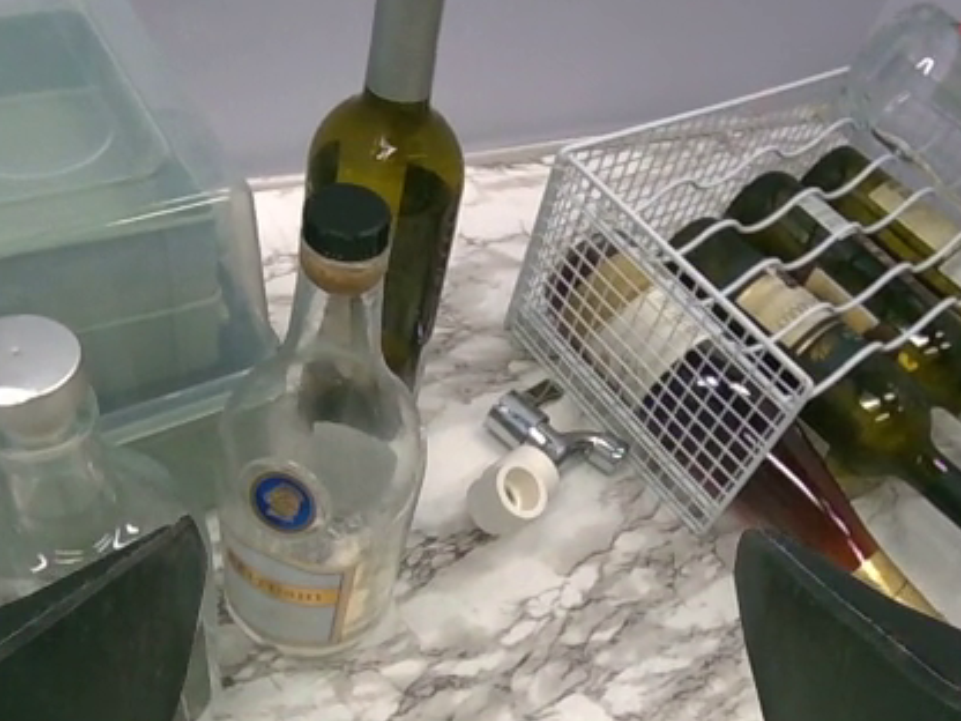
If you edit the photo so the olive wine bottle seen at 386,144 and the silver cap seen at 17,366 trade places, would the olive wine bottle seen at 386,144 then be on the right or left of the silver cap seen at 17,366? Left
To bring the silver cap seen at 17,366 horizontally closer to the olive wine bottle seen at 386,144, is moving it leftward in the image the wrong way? Yes
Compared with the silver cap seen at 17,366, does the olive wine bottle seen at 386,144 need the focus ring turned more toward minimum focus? No
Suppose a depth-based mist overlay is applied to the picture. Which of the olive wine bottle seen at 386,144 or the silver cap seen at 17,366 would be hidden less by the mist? The silver cap
